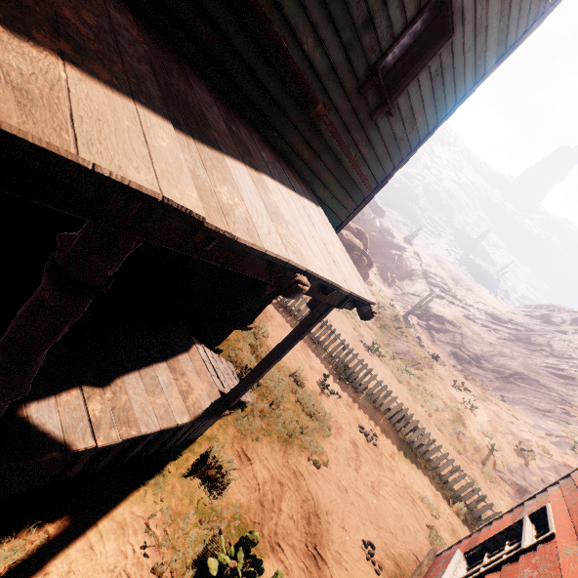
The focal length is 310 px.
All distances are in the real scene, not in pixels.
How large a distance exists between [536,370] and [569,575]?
4410 centimetres

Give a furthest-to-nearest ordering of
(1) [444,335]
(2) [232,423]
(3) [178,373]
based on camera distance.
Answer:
(1) [444,335] > (2) [232,423] > (3) [178,373]

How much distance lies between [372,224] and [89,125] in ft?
212

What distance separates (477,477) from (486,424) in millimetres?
4847

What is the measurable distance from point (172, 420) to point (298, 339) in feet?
6.34

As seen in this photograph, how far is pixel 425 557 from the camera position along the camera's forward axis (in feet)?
18.7

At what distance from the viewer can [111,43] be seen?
5.29ft

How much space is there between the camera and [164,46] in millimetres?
2490

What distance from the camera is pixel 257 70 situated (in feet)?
10.9

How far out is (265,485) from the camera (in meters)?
5.49

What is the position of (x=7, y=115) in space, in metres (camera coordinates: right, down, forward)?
(-0.76, -0.47, 0.82)

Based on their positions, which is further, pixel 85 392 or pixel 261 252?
pixel 85 392

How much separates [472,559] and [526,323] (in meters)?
61.1

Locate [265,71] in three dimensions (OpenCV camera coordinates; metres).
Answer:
(-0.26, -2.38, 3.37)

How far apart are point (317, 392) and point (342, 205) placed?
19.6ft

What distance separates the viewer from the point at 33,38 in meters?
1.10

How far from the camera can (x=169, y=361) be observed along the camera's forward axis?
183 inches

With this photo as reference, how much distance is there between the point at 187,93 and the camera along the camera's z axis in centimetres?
230

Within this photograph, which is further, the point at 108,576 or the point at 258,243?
the point at 108,576

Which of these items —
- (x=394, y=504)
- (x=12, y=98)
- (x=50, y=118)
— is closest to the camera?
(x=12, y=98)

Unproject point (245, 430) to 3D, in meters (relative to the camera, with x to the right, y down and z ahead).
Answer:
(-0.85, 2.75, 6.15)

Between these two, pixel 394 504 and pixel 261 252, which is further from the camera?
pixel 394 504

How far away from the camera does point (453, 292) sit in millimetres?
56054
